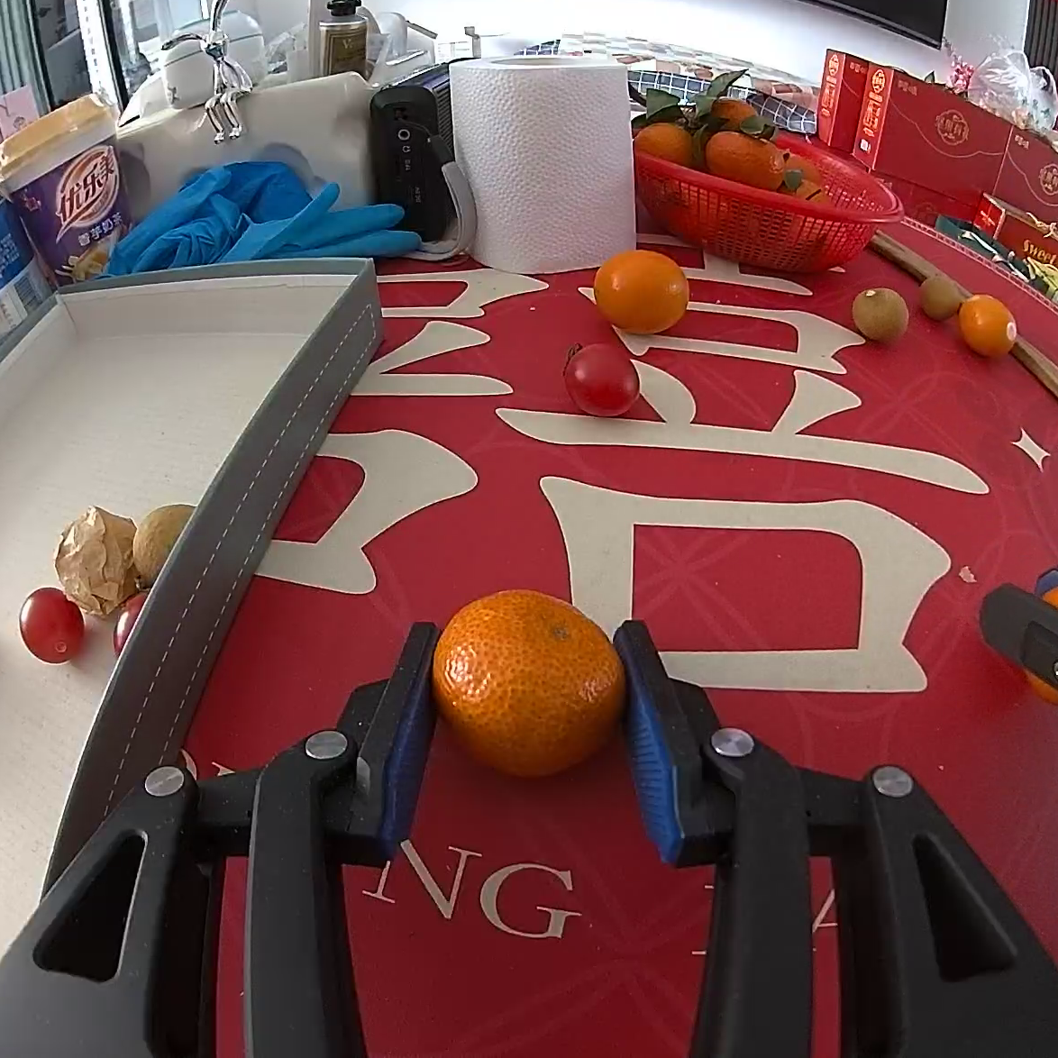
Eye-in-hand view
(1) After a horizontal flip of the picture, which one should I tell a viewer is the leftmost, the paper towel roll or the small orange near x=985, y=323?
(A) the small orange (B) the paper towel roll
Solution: A
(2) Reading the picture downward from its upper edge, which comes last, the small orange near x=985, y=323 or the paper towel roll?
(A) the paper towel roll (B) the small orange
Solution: B
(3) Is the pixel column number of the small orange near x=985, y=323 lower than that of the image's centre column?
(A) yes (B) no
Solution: B
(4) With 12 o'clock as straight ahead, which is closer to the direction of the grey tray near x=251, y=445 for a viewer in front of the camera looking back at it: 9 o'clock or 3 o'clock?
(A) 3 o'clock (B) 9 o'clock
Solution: A
